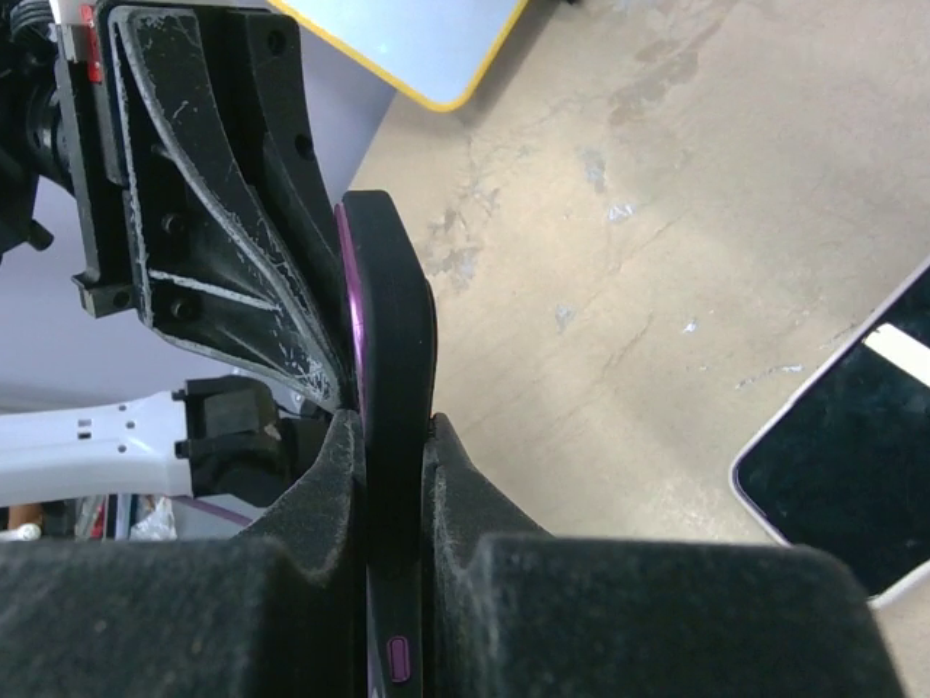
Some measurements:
Q1. In this wrist-cam shot, is the phone on the left or the right side of the fingers?
[A] left
[B] right
A1. [B]

Q2. Tell me how much farther the gripper must advance to line up with the phone.
[A] 0.018 metres
[B] 0.051 metres
[C] 0.030 metres
[D] 0.086 metres
A2. [C]

